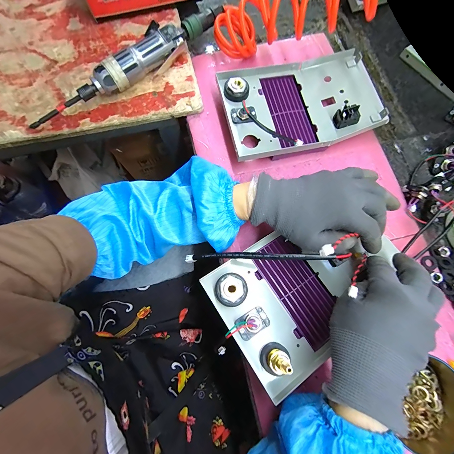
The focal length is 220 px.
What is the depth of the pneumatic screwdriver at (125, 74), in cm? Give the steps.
Opposite edges: (29, 126), (222, 6)
Real span parallel to the image plane ≈ 35.5 cm
Apparent span = √((222 - 29)² + (126 - 6)²) = 227 px
Depth = focal length · real span / apparent span = 220 · 35.5 / 227 = 34.4 cm
